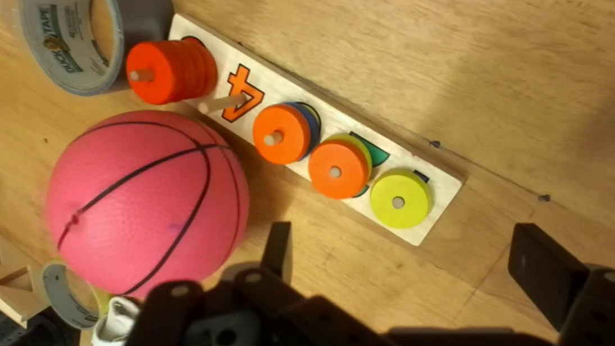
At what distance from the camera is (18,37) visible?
36.4 cm

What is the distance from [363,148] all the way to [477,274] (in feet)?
0.369

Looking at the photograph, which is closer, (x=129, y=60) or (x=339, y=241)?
(x=129, y=60)

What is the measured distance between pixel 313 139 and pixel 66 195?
0.463ft

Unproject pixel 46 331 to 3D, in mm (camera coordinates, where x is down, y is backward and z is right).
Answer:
(185, -492, -304)

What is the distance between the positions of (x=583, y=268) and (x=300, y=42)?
19.9cm

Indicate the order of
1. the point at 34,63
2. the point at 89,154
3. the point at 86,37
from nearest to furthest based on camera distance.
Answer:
the point at 89,154
the point at 86,37
the point at 34,63

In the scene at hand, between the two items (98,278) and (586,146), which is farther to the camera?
(98,278)

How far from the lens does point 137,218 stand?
227 mm

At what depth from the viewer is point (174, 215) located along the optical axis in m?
0.233

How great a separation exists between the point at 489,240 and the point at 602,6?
13.8 cm

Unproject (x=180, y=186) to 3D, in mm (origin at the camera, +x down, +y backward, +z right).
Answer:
(8, -235, -72)

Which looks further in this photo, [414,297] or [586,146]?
[414,297]

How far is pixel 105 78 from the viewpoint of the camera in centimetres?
27.3

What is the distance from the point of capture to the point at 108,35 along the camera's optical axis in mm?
324

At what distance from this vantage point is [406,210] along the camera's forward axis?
0.243 meters

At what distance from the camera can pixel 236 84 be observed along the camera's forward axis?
0.275m

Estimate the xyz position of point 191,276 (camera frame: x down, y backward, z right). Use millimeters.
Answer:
(63, -254, -71)

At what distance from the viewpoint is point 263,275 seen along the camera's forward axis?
0.116 m

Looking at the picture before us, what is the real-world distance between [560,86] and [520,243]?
106mm

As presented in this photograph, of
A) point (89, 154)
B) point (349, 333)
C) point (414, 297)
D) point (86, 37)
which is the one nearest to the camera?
point (349, 333)

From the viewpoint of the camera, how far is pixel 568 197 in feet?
0.733

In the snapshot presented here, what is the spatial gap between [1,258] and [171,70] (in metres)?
0.370
